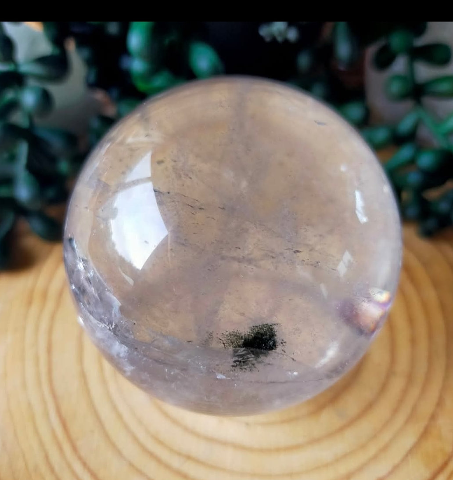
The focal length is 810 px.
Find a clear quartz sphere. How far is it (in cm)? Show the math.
Pixel: (232, 247)
Endpoints: (153, 98), (314, 393)
Apparent size = sqrt((314 - 153)^2 + (393 - 98)^2) = 336 px
Physical size: about 6.9 cm
Depth = focal length * physical size / apparent size = 810 * 6.9 / 336 = 16.6 cm
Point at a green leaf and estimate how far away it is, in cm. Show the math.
Pixel: (46, 67)
Endpoints: (19, 70), (67, 65)
Apparent size = sqrt((67 - 19)^2 + (70 - 65)^2) = 48 px
Physical size: about 1.3 cm
Depth = focal length * physical size / apparent size = 810 * 1.3 / 48 = 21.9 cm
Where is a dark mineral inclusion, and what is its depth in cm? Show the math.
Pixel: (251, 344)
Endpoints: (225, 348), (276, 334)
Apparent size = sqrt((276 - 225)^2 + (348 - 334)^2) = 53 px
Physical size: about 1.1 cm
Depth = focal length * physical size / apparent size = 810 * 1.1 / 53 = 16.8 cm
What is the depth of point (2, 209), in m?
0.230
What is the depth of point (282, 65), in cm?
22.8
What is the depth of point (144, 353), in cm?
16.7
